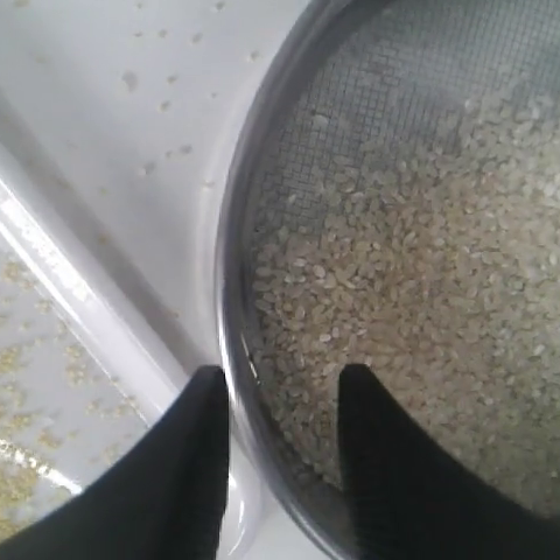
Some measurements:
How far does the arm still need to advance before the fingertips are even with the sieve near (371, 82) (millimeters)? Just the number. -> 82
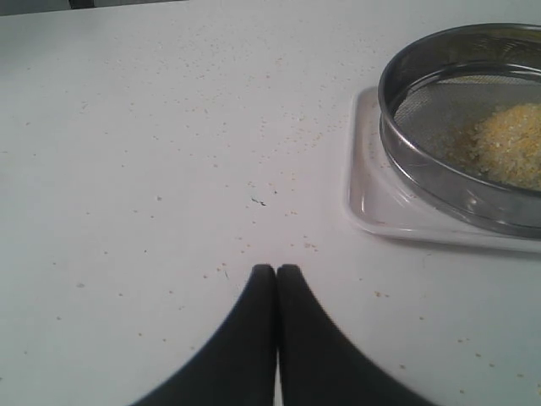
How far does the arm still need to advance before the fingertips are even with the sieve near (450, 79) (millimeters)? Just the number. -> 316
